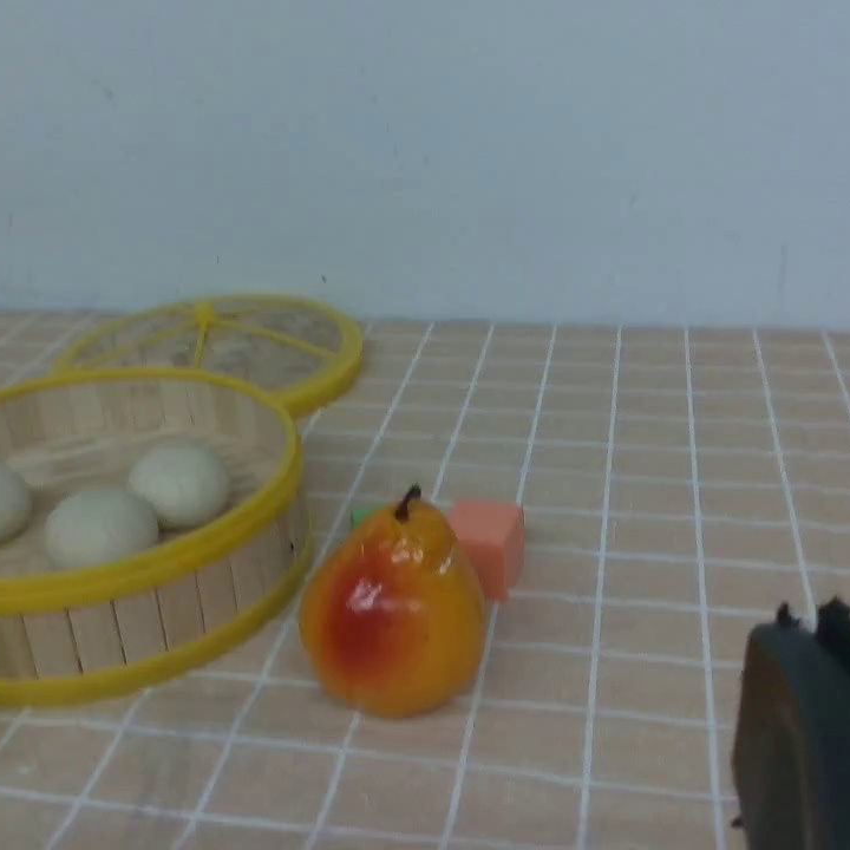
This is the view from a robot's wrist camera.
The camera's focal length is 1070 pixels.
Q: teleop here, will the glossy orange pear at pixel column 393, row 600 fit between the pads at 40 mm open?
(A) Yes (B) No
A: (B)
